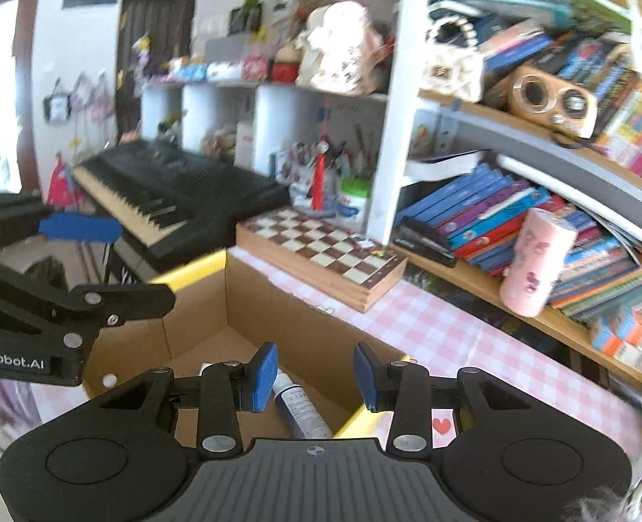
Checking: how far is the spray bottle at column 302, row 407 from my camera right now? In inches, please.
11.3 in
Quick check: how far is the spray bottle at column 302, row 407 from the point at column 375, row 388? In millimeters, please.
222 mm
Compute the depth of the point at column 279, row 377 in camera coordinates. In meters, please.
0.321 m
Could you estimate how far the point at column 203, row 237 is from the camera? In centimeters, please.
58.2 cm
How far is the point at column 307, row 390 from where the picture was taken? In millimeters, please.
336 mm
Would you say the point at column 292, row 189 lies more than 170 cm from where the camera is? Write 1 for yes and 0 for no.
0
